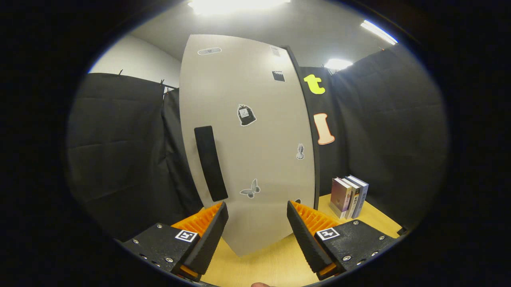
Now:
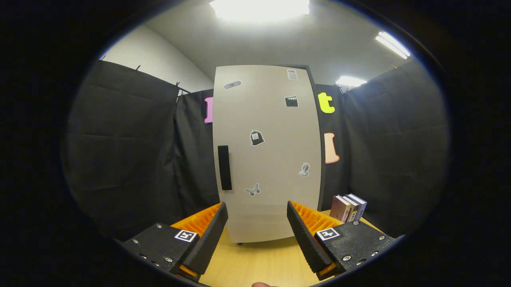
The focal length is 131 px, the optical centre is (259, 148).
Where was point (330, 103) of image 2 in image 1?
[319, 84]
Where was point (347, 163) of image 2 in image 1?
[343, 144]
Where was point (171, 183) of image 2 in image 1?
[167, 181]
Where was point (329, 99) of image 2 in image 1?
[319, 80]
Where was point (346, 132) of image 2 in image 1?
[339, 112]
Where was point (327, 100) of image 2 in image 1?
[316, 82]
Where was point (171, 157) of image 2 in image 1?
[164, 154]
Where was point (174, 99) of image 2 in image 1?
[161, 96]
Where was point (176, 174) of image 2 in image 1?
[171, 171]
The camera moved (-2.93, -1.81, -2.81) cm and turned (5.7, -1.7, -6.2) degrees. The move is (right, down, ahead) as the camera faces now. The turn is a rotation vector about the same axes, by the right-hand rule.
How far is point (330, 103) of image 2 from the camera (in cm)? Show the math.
Same point in image 1: (319, 84)
Lens distortion: too large to triangulate
Depth by eye ≈ 108.7 cm
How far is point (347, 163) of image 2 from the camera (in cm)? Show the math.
Same point in image 1: (343, 144)
Lens distortion: too large to triangulate
Depth by eye ≈ 99.2 cm
